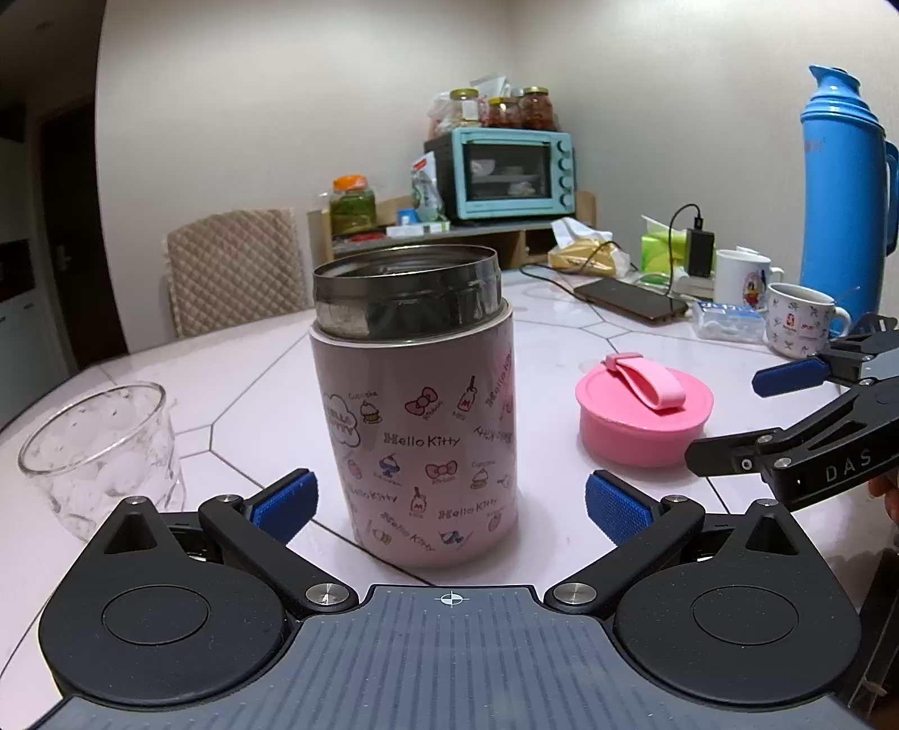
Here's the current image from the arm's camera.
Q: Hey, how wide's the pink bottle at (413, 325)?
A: 7.5 centimeters
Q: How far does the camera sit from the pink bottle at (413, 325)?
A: 13.8 centimeters
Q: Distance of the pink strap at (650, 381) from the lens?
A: 22.7 centimeters
